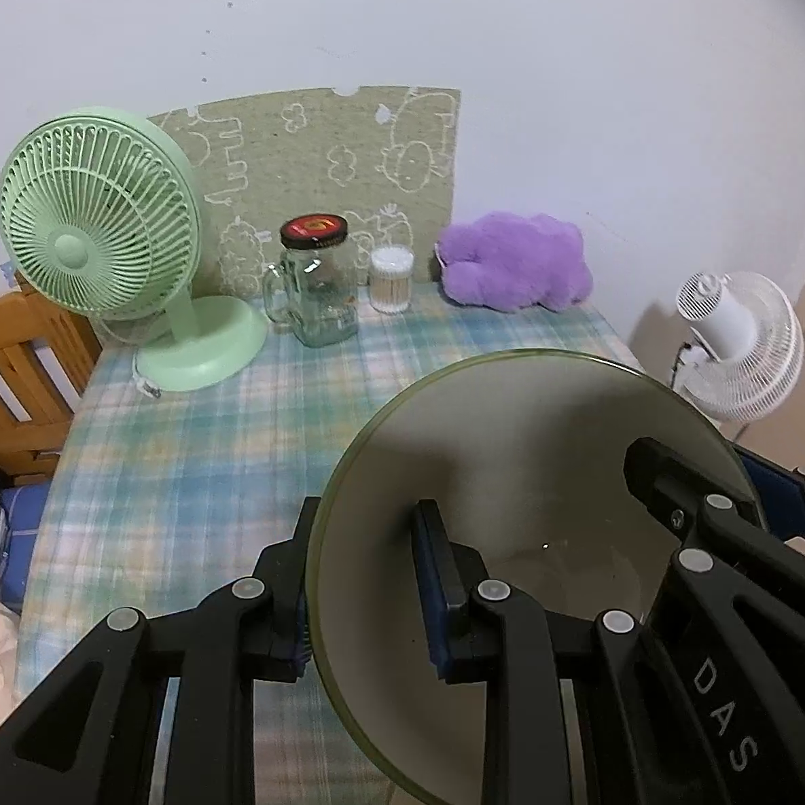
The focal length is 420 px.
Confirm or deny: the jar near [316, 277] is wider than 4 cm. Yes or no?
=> yes
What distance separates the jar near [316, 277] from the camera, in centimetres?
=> Maybe 41.7 cm.
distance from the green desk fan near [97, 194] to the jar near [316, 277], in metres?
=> I get 0.237 m.
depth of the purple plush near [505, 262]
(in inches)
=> 19.6 in or so.
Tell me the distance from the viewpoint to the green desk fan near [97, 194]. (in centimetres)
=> It's about 23.4 cm away.
